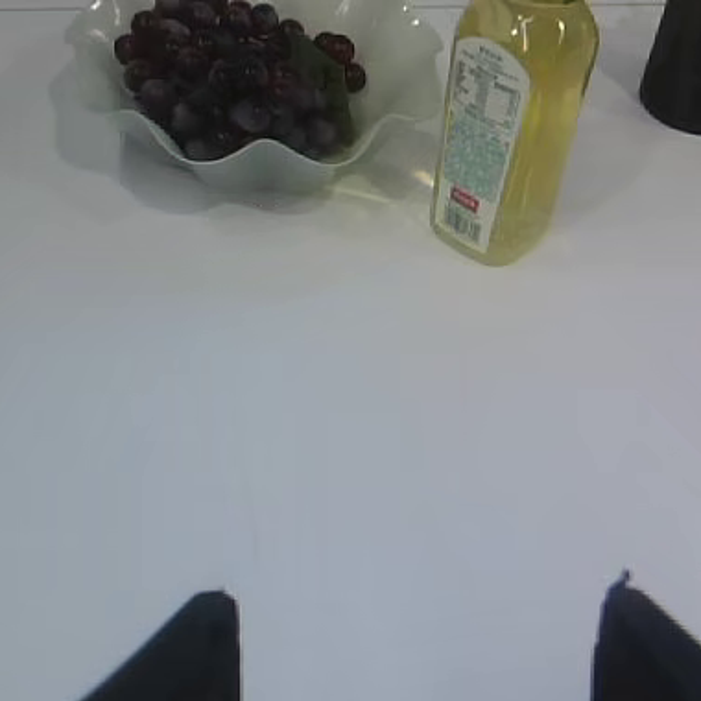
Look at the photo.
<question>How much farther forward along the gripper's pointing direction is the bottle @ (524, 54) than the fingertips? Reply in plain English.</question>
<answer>Approximately 13.5 inches.</answer>
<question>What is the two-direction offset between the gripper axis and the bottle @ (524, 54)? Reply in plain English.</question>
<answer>Translate 2.0 inches right and 3.0 inches up.</answer>
